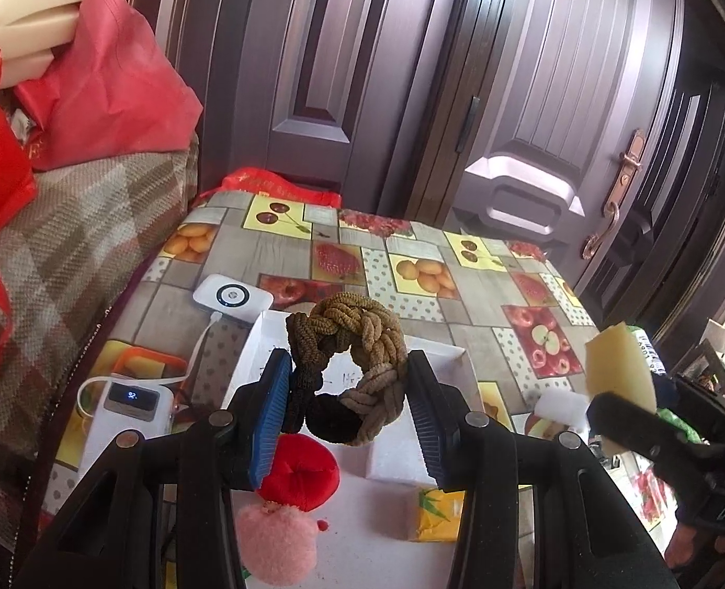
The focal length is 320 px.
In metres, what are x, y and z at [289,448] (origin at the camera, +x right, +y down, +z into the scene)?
(-0.055, 0.120, 0.227)

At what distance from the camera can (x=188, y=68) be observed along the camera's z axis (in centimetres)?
47.9

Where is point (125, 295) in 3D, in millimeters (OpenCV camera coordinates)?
(-315, 4, 346)

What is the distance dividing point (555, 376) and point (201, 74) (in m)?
0.875

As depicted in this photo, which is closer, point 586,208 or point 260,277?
point 260,277

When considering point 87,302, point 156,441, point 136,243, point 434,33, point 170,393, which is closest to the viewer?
point 156,441

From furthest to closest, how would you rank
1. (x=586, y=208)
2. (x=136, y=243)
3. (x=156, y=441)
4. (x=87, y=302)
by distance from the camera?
1. (x=586, y=208)
2. (x=136, y=243)
3. (x=87, y=302)
4. (x=156, y=441)

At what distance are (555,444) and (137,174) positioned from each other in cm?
55.2

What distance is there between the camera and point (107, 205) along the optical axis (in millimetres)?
341

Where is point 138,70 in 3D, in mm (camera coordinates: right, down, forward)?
(-326, -328, 299)

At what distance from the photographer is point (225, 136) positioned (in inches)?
28.26

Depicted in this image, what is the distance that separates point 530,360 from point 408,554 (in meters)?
0.351

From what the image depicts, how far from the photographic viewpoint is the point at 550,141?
768mm

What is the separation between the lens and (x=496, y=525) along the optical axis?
1.83 inches

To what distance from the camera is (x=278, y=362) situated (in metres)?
0.107

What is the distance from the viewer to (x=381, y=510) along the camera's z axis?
24.3 centimetres

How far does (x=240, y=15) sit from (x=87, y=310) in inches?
28.60

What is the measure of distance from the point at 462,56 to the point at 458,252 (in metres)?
0.439

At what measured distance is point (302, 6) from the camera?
537 millimetres

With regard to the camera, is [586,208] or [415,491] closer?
[415,491]

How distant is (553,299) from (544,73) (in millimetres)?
638

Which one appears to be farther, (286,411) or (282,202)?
(282,202)

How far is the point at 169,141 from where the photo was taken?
1.365 ft
